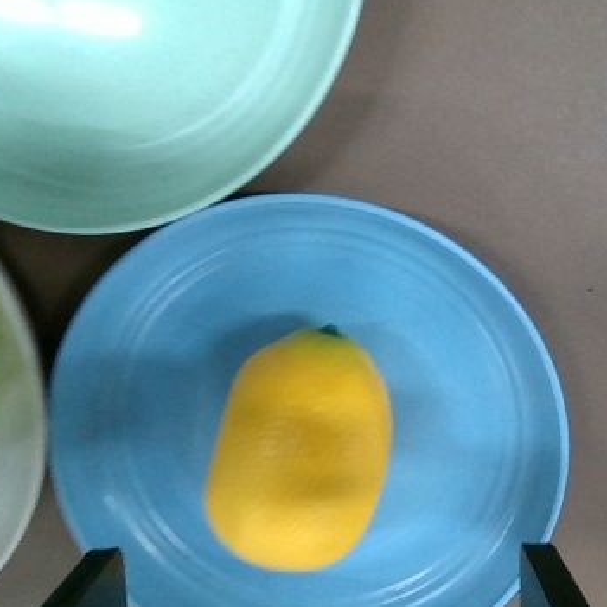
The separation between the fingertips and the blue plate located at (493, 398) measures 11.2 centimetres.
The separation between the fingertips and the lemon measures 5.6 centimetres.
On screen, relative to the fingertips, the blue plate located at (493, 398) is higher.
